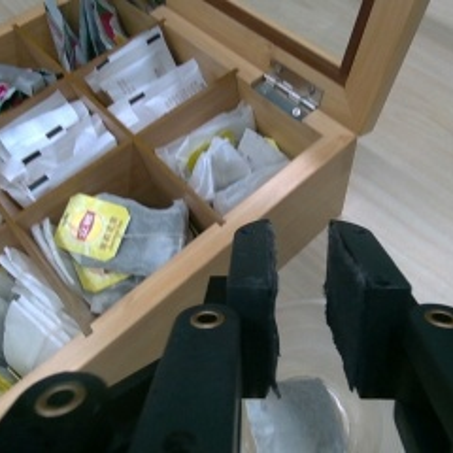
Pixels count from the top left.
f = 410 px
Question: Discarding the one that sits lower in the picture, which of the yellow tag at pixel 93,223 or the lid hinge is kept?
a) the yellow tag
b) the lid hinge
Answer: b) the lid hinge

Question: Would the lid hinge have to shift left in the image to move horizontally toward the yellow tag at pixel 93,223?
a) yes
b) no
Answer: a) yes

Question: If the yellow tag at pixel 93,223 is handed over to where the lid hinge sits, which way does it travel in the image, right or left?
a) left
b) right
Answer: b) right

